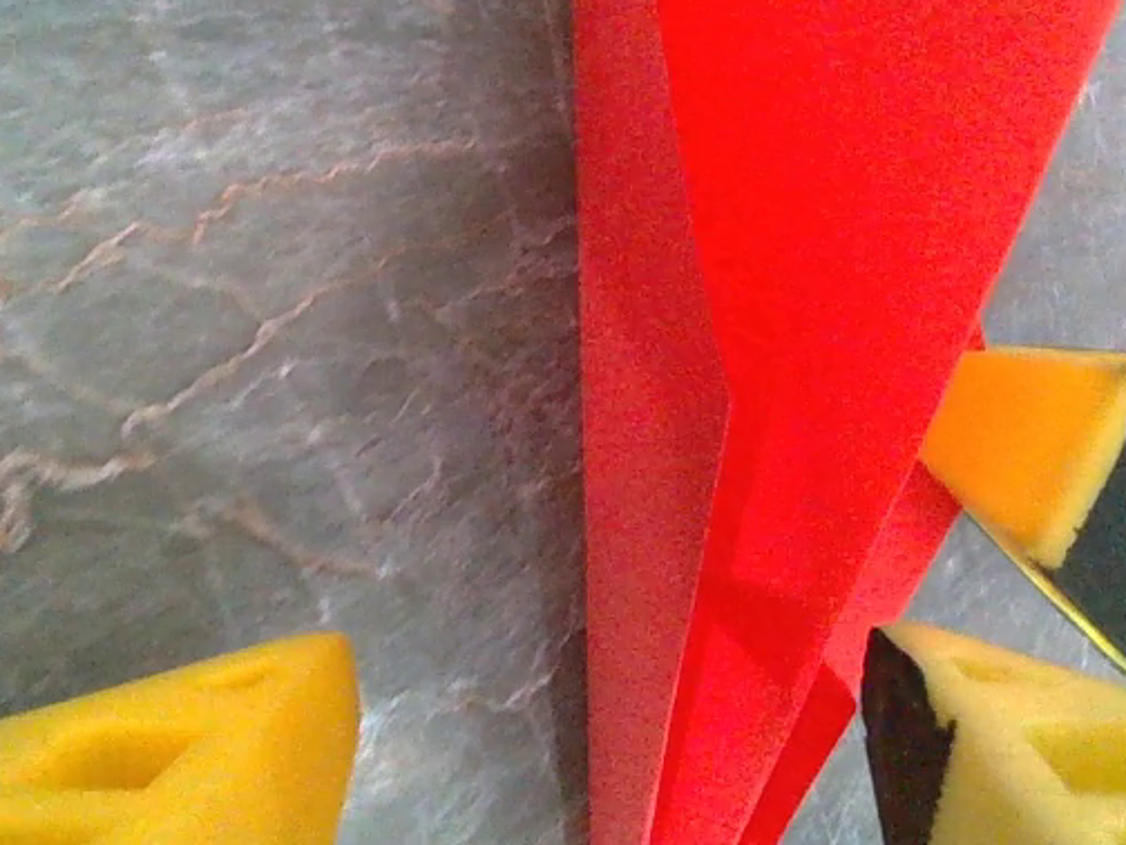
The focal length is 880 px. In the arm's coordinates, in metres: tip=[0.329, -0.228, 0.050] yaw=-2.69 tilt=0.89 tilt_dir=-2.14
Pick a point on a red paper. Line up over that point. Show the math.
Red paper: pixel (832, 63)
Going straight down, the gripper lands at: (412, 597)
Gap right in the image: about 0.035 m
Gap up in the image: about 0.069 m
Image right, in the arm's axes = (cos(yaw), sin(yaw)) = (cos(-2.69), sin(-2.69)) = (-0.900, -0.436)
Image up, in the arm's axes = (-sin(yaw), cos(yaw)) = (0.436, -0.900)
Move = gap right * image right + gap up * image up = 0.035 * (-0.900, -0.436) + 0.069 * (0.436, -0.900) = (-0.001, -0.077) m
New position = tip + move = (0.329, -0.228) + (-0.001, -0.077) = (0.328, -0.305) m
Length of the move = sqrt((-0.001)^2 + (-0.077)^2) = 0.077 m
Lined up before moving (within 0.02 m)? 0.077 >= 0.02, so no
